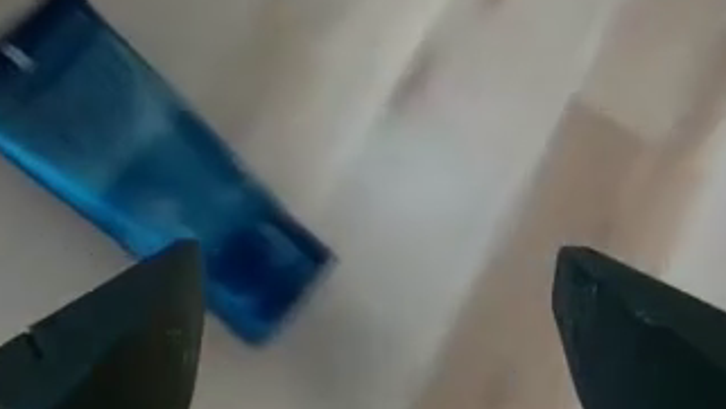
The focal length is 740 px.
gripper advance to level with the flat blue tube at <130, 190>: 5.9 cm
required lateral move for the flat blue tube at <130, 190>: left
